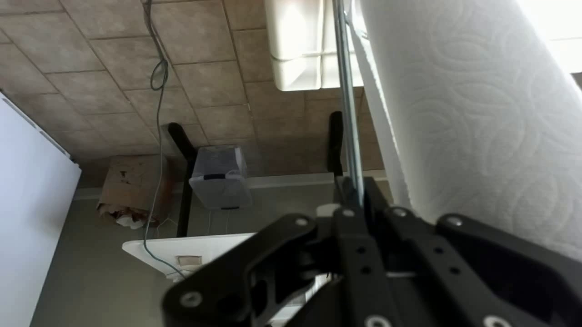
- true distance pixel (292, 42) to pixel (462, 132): 0.23 meters.
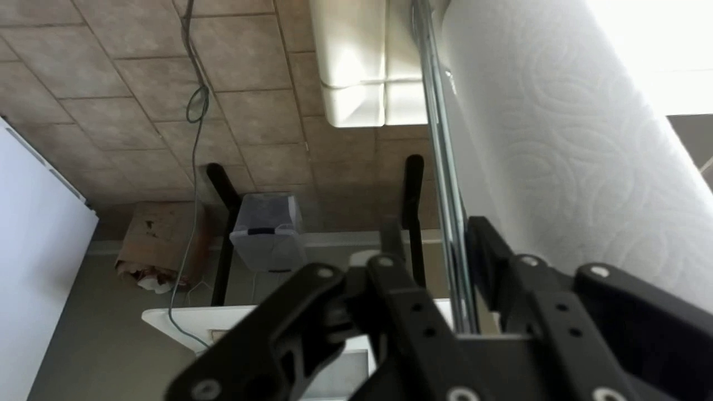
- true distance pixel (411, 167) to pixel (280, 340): 1.76 meters.
